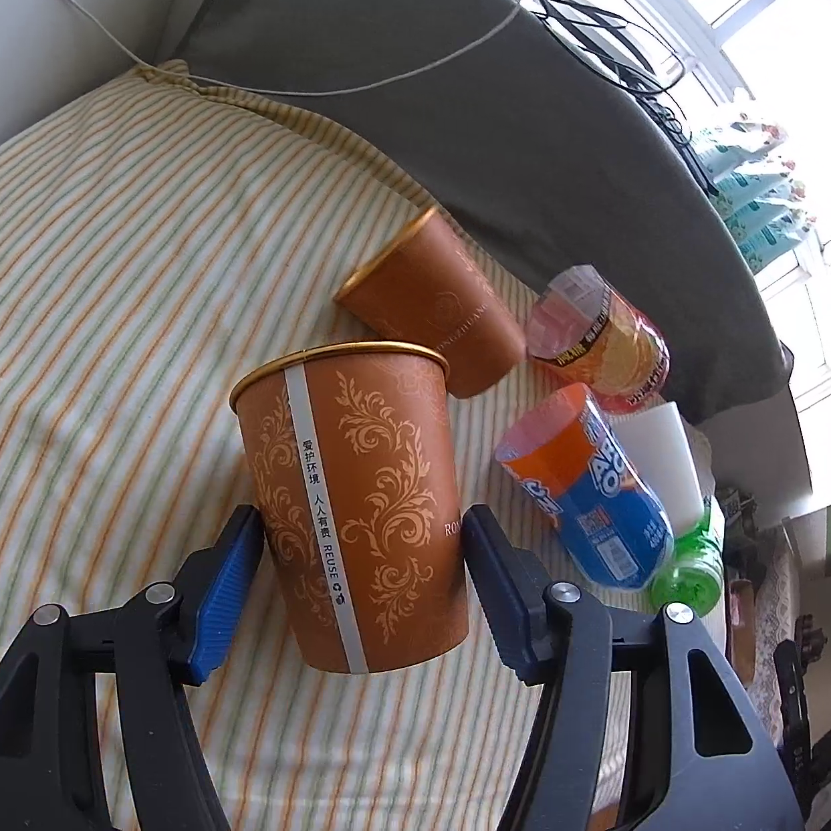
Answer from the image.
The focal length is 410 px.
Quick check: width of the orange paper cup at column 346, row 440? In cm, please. 5.2 cm
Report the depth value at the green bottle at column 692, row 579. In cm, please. 22.0 cm
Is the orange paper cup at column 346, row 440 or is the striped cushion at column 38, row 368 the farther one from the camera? The striped cushion
